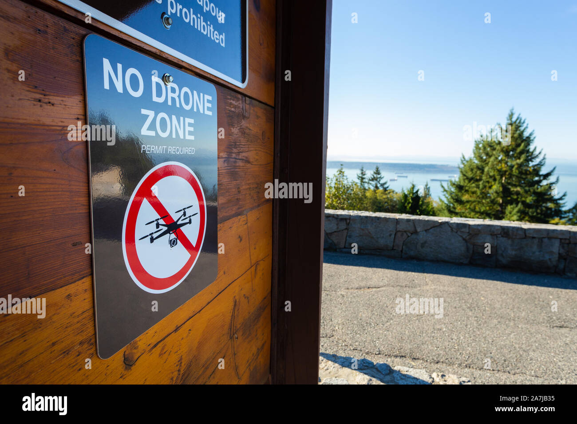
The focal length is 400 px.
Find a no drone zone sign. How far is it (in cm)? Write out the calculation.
Pixel: (149, 188)
Endpoints: (146, 57), (149, 327)
Size in the image = √((149 − 146)² + (327 − 57)²) = 270 px
Physical size ≈ 41.2 cm
Depth = focal length × physical size / size in the image = 400 × 41.2 / 270 = 61.0 cm
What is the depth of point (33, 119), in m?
0.47
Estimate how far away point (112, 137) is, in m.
0.54
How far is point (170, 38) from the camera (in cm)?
63.4
